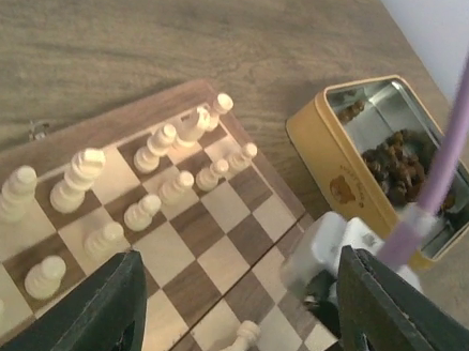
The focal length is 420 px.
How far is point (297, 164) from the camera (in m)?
0.41
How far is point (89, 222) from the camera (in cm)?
24.1
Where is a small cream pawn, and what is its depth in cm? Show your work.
Location: (208, 178)
Opposite edges: (198, 188), (226, 160)
Apparent size = sqrt((226 - 198)**2 + (188 - 160)**2) = 40 px
Physical size ~ 2.9 cm
Distance = focal length * physical size / apparent size = 420 * 2.9 / 40 = 30.4 cm
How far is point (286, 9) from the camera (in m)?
0.57
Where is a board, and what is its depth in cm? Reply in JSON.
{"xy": [203, 244], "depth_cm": 27.4}
